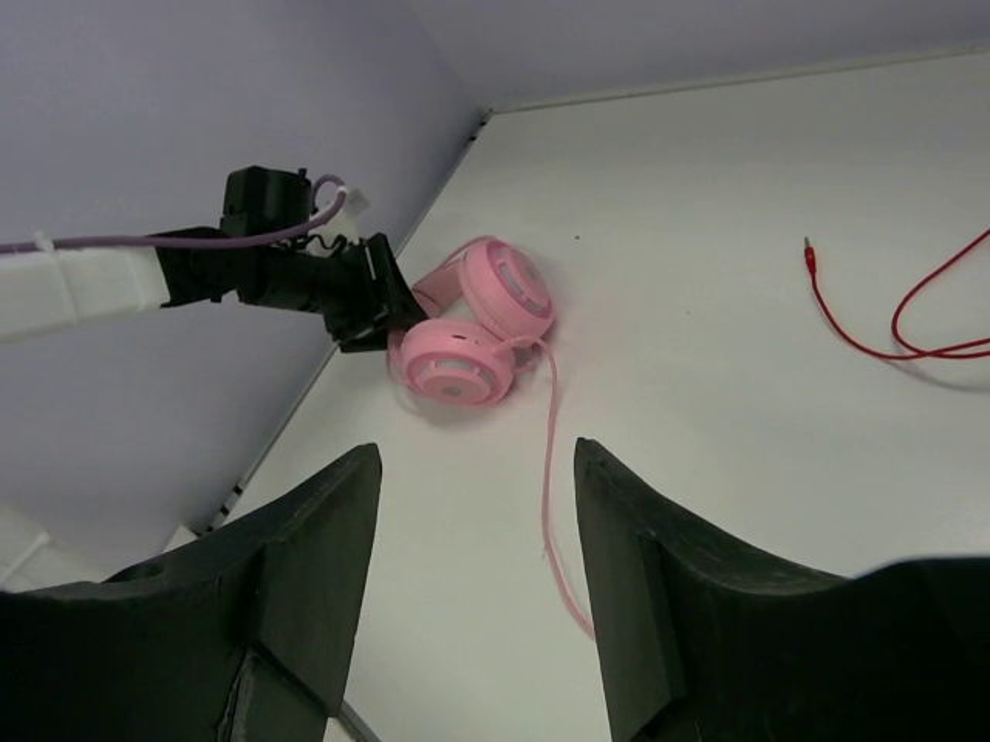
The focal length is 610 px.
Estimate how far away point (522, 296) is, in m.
0.53
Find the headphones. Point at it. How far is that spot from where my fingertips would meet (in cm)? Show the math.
Where the fingertips would meet: pixel (476, 454), depth: about 14.9 cm
Headphones: pixel (455, 362), depth: about 52.8 cm
Forward = object depth - fingertip depth = 52.8 - 14.9 = 37.9 cm
Right of the fingertips: about -3.1 cm
Down from the fingertips: about -3.0 cm
Distance = sqrt(forward^2 + right^2 + down^2) = sqrt(37.9^2 + (-3.1)^2 + (-3.0)^2) = 38.1 cm
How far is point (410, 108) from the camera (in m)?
0.86
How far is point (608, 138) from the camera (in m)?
0.70
